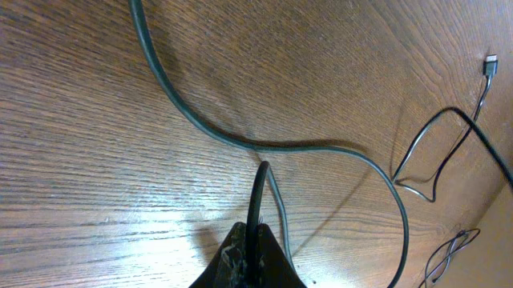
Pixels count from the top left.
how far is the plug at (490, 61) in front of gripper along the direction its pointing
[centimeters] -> approximately 22.8 centimeters
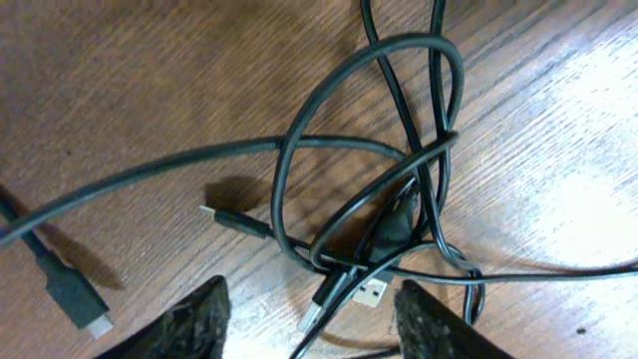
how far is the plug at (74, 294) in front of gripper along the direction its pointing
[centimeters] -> approximately 2.7 centimeters
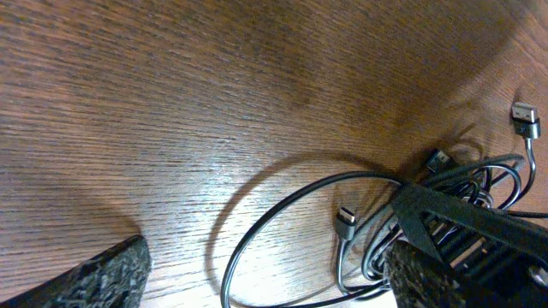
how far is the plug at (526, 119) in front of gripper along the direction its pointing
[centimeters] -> approximately 12.1 centimeters
